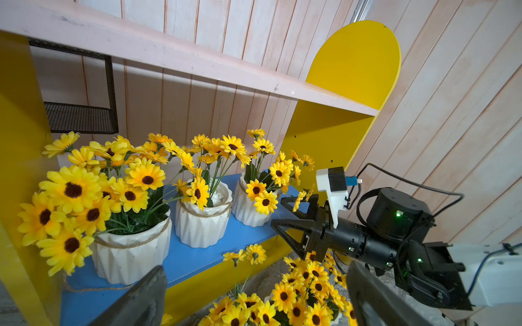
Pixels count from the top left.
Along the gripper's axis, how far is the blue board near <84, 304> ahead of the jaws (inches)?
Looks like 2.2 inches.
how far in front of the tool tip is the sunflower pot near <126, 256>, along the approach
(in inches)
3.2 inches ahead.
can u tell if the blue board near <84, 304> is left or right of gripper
Confirmed: left.
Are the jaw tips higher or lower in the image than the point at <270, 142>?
In the image, the jaw tips appear lower than the point at <270, 142>.
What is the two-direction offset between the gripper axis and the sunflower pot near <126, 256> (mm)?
You'd move 149 millimeters to the left and 91 millimeters down.
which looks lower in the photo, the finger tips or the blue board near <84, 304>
The blue board near <84, 304> is lower in the photo.
